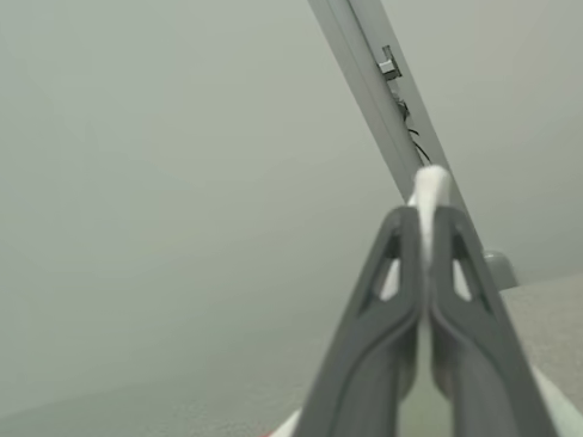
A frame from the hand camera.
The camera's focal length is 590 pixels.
Determine the distance from pixel column 467, row 189 to pixel column 499, row 44. Report lengths in cm. Number only.
16.4

Determine the distance from pixel column 310, row 153 to pixel column 145, row 398. Report lengths in cm. Number only.
30.7

Determine the distance from pixel column 36, row 59 to pixel column 462, row 51. Report lengths in cm. Number only.
49.6

depth of pixel column 499, row 44
Report lengths in cm. Number only.
55.0

